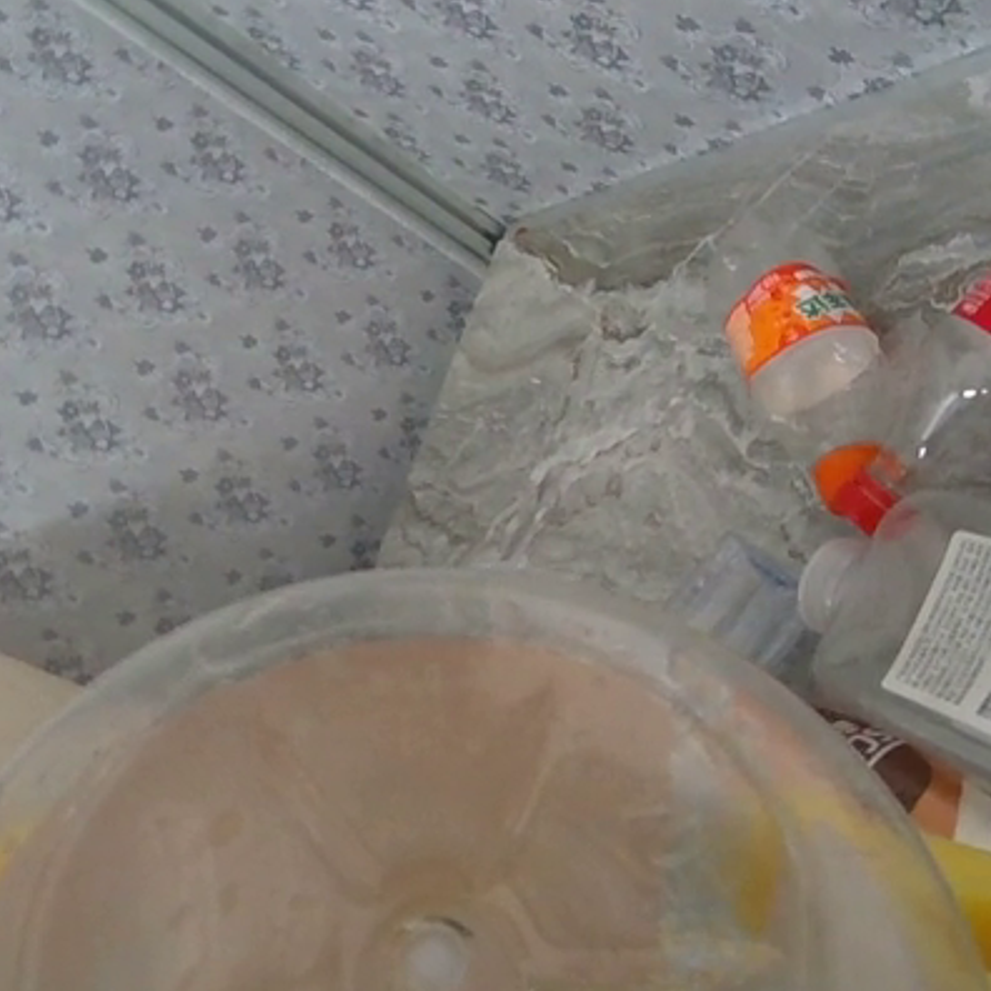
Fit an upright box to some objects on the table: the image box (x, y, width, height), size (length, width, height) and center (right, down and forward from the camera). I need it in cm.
- plastic bottle with orange label: [701, 210, 180, 218]; [17.8, 6.3, 5.8]; [13.4, -10.5, 50.4] cm

